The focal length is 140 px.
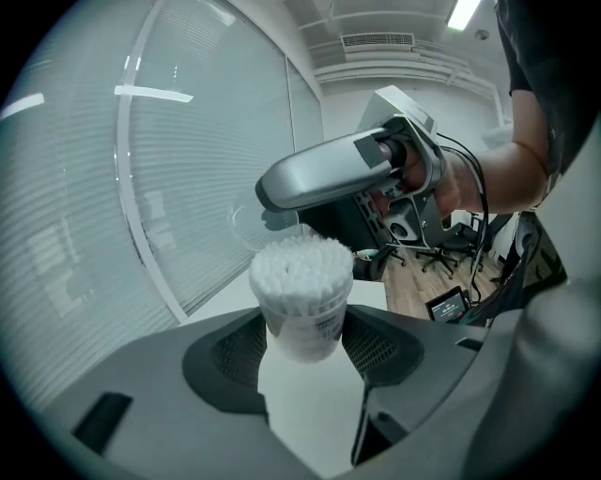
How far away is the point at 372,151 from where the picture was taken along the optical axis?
0.07 meters

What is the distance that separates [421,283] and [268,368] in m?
1.85

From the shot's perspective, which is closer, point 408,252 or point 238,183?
point 238,183

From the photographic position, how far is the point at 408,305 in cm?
110.8

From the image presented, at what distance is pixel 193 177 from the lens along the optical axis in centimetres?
39.9

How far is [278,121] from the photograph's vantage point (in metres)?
0.79

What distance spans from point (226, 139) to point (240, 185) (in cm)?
21.4

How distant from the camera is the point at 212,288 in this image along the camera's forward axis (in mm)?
502

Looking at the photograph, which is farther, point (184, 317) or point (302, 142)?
point (302, 142)

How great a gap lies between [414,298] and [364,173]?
1.70 metres

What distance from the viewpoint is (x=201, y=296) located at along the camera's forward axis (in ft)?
1.48

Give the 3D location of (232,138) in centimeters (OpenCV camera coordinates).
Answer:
(-30.2, -45.2, 51.5)

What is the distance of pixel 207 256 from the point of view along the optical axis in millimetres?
480

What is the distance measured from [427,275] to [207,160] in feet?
7.67

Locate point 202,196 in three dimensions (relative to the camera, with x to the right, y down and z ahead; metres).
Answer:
(-0.355, -0.157, 0.442)

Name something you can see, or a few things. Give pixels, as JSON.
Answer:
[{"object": "clear round plastic container", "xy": [302, 300]}]

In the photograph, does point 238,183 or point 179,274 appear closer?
point 179,274

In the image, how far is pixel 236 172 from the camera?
57.0cm
